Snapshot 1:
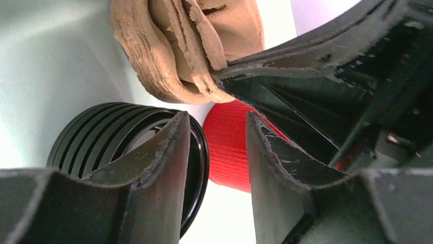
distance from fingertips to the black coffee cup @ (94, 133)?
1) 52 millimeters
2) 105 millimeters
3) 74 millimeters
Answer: 3
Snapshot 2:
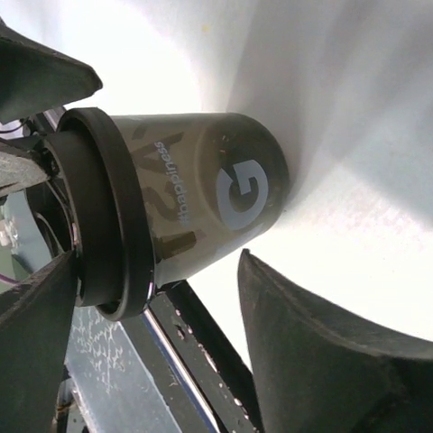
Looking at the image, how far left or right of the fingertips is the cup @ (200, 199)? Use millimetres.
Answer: 16 millimeters right
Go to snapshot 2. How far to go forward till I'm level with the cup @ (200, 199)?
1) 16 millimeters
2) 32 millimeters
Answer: 1
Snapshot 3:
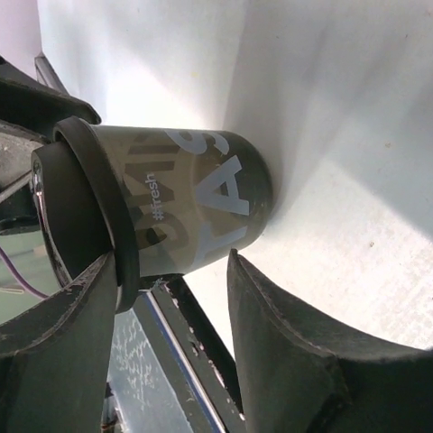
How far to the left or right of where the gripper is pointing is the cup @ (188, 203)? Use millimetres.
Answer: 6 millimeters right
